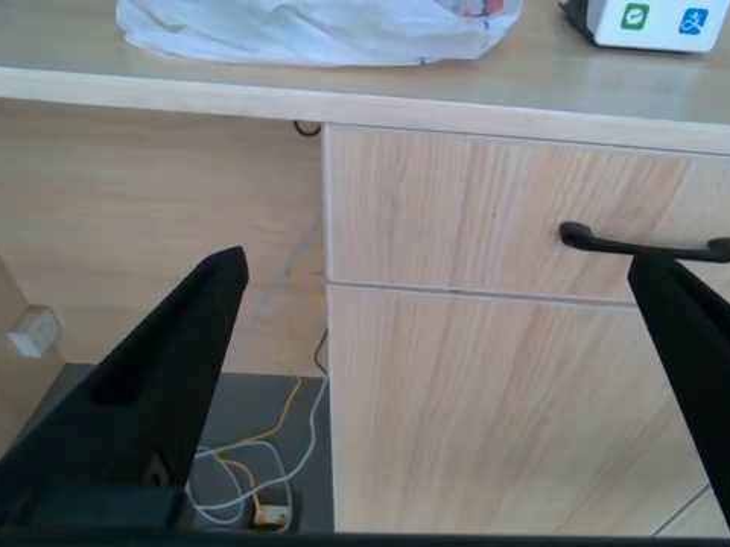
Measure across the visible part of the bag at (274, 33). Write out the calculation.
Physical span ≈ 24.3 cm
Edge pixels: (125, 33), (504, 33)
Span in pixels = 504 − 125 = 379 px
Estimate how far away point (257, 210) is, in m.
0.932
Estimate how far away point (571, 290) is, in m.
0.374
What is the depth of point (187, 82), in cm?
27.3
